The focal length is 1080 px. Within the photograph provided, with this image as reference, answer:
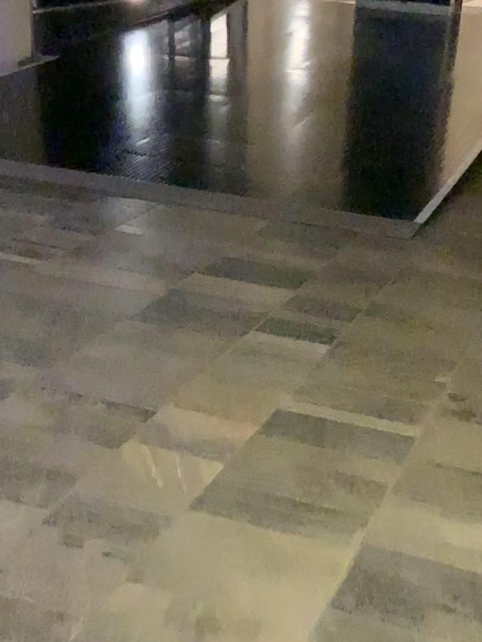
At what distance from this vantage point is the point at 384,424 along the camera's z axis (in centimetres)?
327

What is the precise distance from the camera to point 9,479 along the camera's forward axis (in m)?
2.83

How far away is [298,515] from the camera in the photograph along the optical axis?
8.98 feet

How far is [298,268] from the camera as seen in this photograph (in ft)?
15.3

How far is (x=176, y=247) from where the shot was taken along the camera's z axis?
4.88 m

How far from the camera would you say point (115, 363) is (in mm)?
3579

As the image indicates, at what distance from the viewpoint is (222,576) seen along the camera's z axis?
2.47m

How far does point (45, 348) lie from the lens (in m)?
3.66
